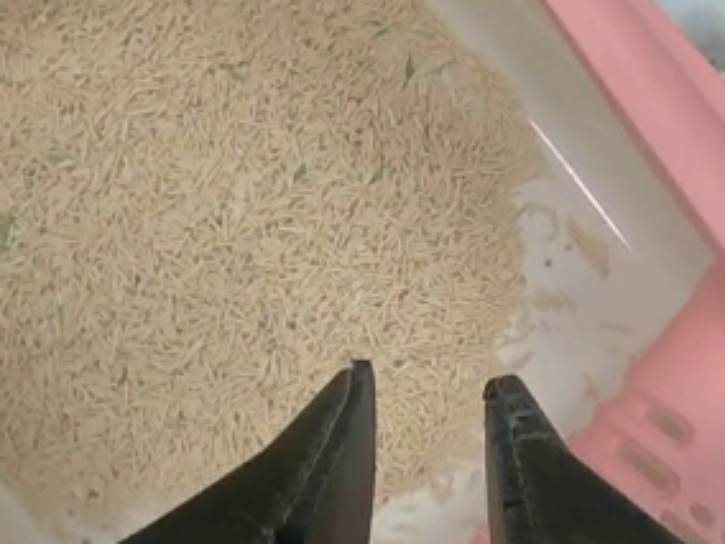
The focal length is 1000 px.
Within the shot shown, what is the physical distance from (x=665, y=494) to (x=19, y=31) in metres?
0.281

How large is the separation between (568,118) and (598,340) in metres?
0.081

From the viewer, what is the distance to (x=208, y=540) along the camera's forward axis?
88 mm

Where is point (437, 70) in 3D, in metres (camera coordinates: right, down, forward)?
(0.028, -0.073, 0.363)

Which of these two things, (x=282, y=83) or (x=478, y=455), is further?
(x=282, y=83)

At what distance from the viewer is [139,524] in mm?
358

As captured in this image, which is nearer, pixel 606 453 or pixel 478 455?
pixel 606 453

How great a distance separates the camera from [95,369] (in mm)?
359

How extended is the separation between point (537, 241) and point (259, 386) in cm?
10.8

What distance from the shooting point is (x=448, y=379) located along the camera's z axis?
342 mm

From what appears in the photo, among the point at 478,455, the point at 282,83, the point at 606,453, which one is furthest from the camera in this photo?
the point at 282,83

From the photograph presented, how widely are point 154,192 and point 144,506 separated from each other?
0.360 ft

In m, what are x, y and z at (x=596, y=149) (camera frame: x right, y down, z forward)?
(0.084, -0.044, 0.352)

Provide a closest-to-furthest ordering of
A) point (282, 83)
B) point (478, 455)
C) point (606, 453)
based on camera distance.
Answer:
point (606, 453)
point (478, 455)
point (282, 83)

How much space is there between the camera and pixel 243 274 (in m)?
0.352

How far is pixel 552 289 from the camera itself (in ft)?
1.130

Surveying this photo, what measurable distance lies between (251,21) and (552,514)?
309mm

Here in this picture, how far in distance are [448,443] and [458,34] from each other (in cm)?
14.8

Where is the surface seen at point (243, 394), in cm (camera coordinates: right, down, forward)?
(-4.0, 4.2, 34.9)

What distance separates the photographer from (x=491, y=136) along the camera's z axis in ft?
1.163

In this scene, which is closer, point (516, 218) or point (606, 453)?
point (606, 453)

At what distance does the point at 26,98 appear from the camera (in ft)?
1.228

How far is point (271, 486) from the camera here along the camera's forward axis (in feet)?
0.332
